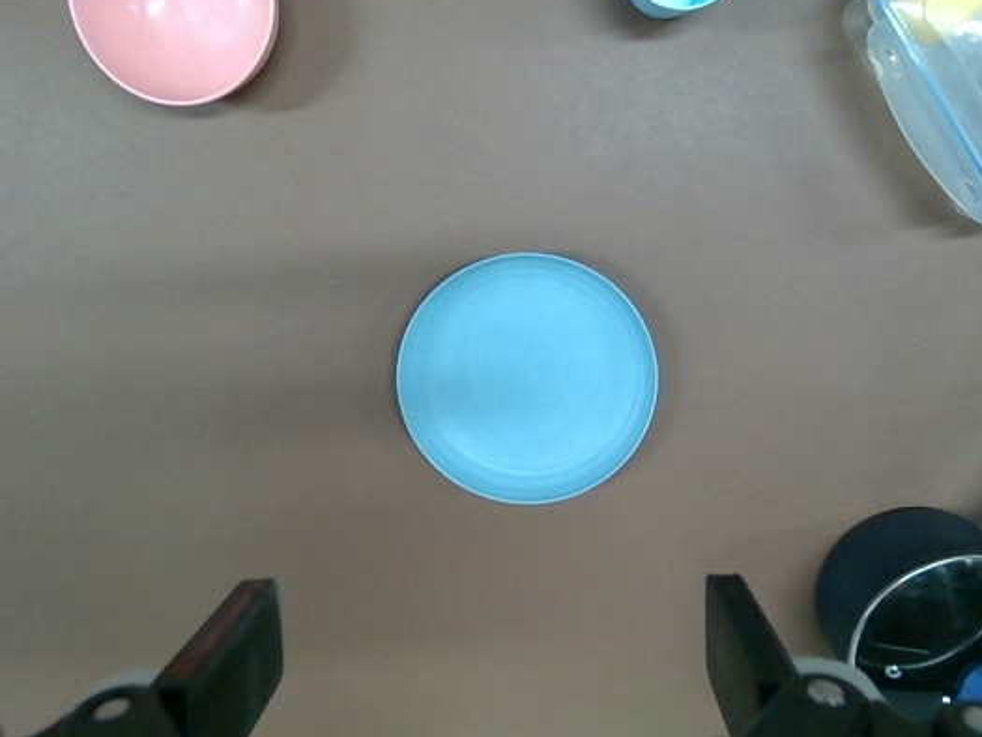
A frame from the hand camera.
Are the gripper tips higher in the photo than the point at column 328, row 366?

No

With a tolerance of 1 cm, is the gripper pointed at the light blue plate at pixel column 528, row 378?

No

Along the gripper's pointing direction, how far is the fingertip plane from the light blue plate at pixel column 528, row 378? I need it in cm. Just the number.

40.9

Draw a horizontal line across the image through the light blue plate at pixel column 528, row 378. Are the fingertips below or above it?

Below

